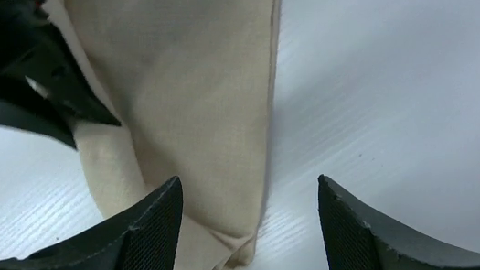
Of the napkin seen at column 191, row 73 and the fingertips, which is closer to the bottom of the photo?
The fingertips.
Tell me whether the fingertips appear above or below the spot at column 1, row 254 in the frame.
Above.
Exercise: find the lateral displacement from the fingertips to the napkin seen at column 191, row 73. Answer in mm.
39 mm to the left.
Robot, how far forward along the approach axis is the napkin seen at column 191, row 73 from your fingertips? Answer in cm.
Roughly 11.0 cm.
